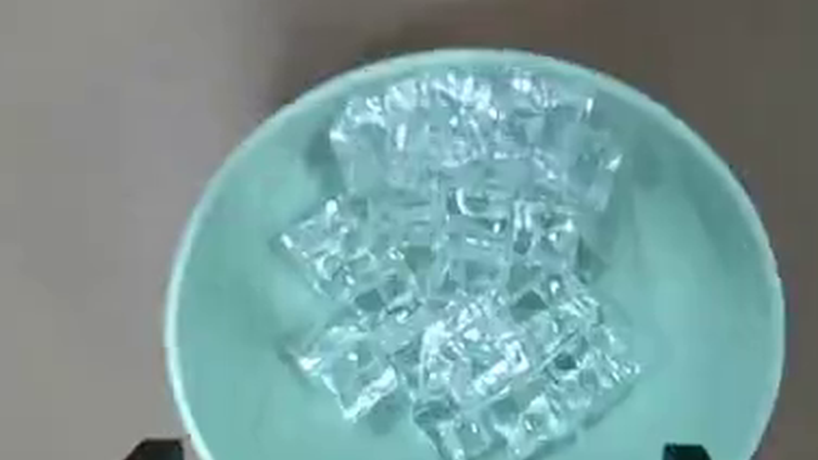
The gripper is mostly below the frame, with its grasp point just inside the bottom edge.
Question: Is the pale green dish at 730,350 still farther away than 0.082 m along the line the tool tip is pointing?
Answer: nope

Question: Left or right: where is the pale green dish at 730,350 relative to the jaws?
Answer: right

